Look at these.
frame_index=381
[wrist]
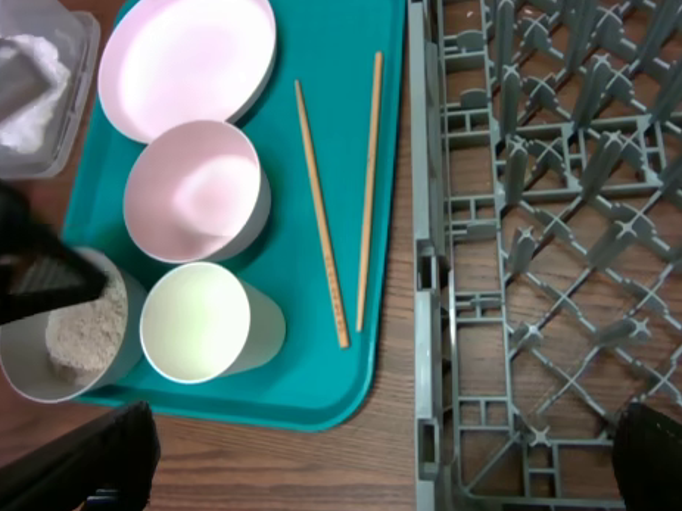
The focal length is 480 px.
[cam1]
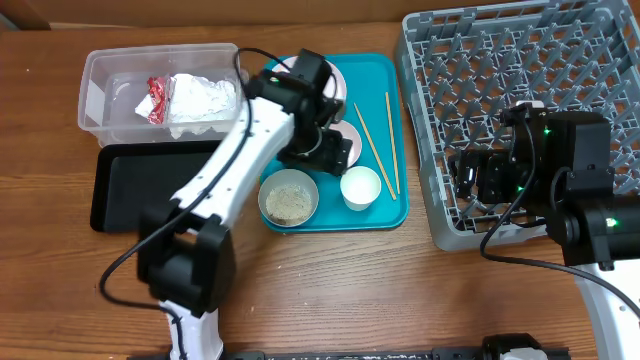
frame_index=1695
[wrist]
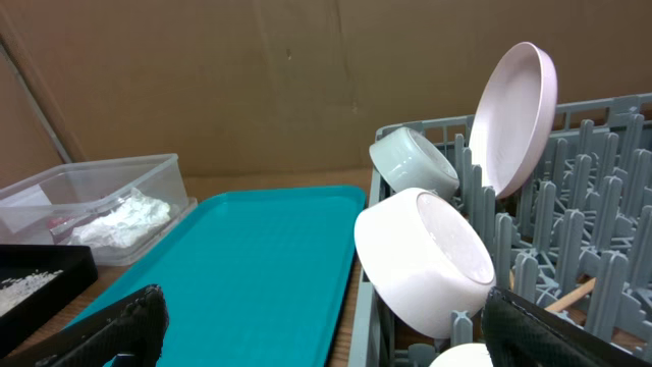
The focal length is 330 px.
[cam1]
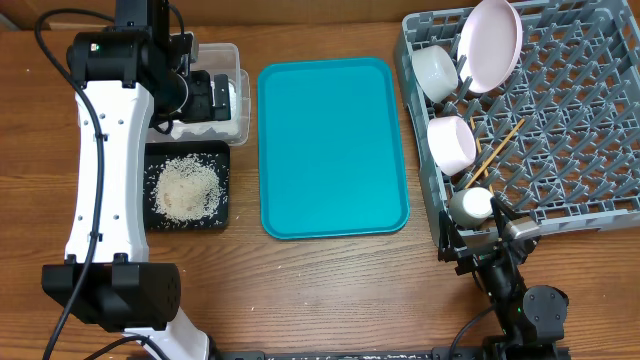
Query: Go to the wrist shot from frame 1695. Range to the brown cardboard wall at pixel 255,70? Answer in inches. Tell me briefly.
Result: 24.5 inches, roughly.
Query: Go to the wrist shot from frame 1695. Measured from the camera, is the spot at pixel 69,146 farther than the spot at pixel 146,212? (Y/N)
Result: Y
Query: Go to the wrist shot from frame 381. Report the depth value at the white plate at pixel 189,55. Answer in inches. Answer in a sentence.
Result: It's 18.9 inches away.
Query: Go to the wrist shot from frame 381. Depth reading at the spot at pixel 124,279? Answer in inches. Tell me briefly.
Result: Close to 15.1 inches.
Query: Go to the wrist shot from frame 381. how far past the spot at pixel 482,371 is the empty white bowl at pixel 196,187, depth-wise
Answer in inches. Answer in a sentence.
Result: That's about 3.8 inches.
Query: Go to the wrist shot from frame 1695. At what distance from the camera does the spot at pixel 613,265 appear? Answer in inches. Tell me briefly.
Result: Looks like 8.4 inches.
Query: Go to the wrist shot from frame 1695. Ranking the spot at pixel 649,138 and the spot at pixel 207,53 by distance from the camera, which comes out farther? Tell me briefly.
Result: Farther: the spot at pixel 207,53
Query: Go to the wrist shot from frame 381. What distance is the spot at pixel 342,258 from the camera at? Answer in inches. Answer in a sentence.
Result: It's about 15.0 inches away.
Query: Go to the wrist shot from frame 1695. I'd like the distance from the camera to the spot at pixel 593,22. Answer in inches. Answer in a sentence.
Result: It's roughly 17.9 inches from the lens.
